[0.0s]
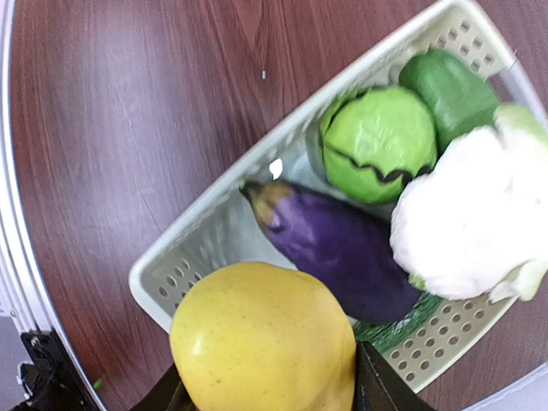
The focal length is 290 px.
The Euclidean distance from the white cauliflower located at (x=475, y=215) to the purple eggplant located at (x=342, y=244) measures 7.8 centimeters.
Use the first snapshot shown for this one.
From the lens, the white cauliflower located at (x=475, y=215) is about 12.2 centimeters away.
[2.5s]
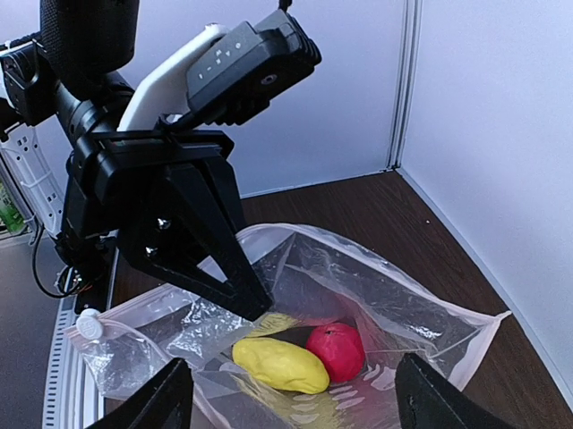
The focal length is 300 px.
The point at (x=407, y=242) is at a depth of 58.1 centimeters.
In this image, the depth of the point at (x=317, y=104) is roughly 67.2 centimeters.
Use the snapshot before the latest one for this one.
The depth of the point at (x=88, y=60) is 20.7 centimeters.
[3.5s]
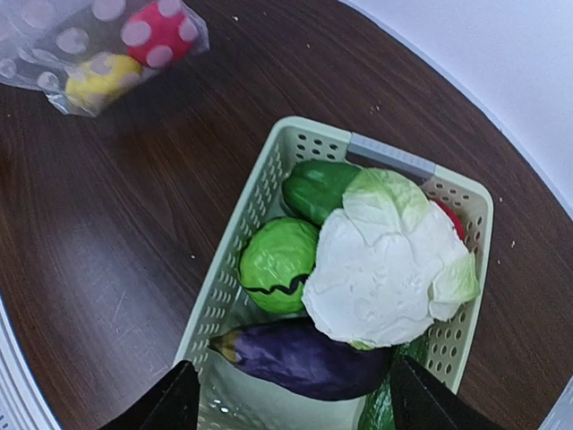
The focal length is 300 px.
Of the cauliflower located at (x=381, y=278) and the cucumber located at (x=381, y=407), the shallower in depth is the cauliflower.
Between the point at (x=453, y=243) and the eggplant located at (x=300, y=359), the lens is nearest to the point at (x=453, y=243).
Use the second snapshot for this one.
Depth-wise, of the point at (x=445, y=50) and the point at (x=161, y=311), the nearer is the point at (x=161, y=311).
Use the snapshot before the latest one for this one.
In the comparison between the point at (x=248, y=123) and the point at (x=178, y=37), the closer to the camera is the point at (x=178, y=37).
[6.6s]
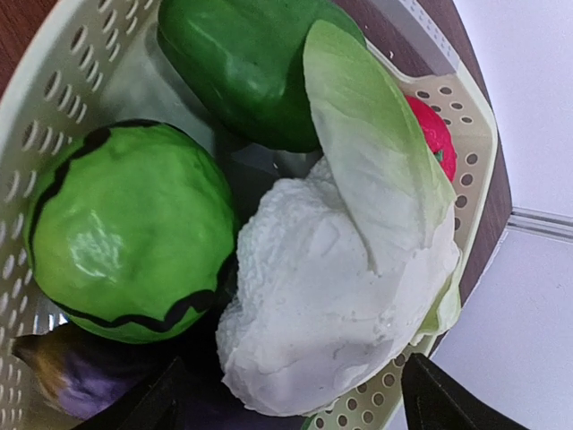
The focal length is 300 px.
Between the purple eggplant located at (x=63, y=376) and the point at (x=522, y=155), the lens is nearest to the purple eggplant located at (x=63, y=376).
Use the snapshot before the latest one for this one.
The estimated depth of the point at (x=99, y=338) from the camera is 26.5 centimeters.
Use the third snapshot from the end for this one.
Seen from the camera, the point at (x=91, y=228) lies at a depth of 12.3 centimeters.
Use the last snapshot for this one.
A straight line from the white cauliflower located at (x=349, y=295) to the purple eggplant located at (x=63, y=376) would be 11.3 centimeters long.
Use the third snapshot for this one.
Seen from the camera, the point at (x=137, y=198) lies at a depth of 31.8 centimeters.
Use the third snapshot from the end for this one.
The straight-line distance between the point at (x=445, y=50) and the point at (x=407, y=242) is 41.8 centimeters.
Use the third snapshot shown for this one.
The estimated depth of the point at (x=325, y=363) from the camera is 20.2 centimeters.
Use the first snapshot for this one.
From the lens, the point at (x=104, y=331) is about 24.5 centimeters away.
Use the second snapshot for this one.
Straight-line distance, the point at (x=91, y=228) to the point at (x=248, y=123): 56.7 centimeters.
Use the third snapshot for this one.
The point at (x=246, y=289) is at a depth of 23.2 centimeters.
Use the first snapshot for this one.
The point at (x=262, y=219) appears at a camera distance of 18.2 centimeters.
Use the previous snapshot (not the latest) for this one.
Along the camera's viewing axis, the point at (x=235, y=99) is 36.3 centimeters out.
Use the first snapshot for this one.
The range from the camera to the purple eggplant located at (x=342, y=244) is 16.8 centimeters.
